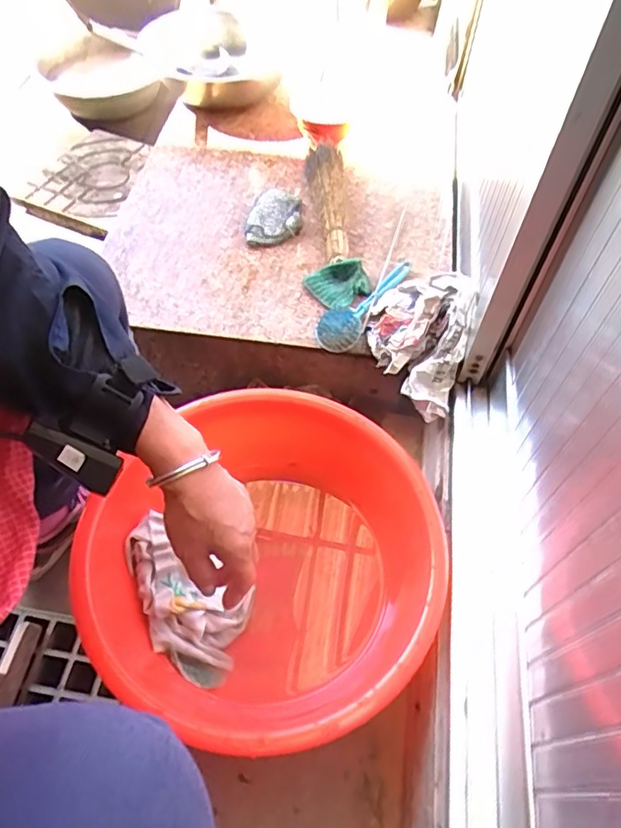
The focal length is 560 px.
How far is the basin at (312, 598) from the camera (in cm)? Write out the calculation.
Opposite edges: (69, 571), (450, 571)
Real size ≈ 41.3 cm
Apparent size = 450 - 69 = 381 px
Depth = focal length * real size / apparent size = 560 * 41.3 / 381 = 60.7 cm
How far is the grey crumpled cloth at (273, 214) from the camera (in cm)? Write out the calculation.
Opposite edges: (273, 188), (273, 246)
Real size ≈ 8.8 cm
Apparent size = 246 - 188 = 58 px
Depth = focal length * real size / apparent size = 560 * 8.8 / 58 = 85.0 cm
